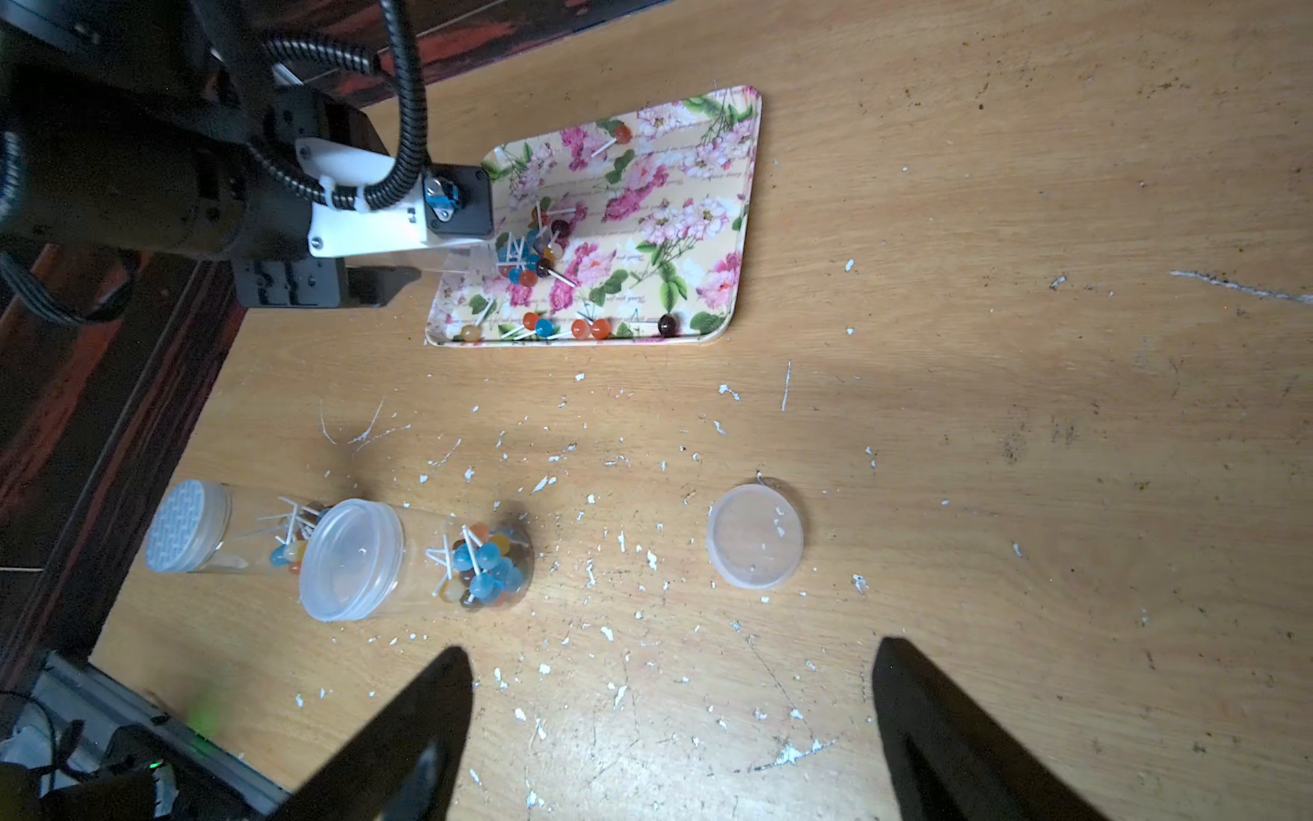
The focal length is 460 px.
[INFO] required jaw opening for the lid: 5.6 cm.
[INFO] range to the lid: 26.6 cm.
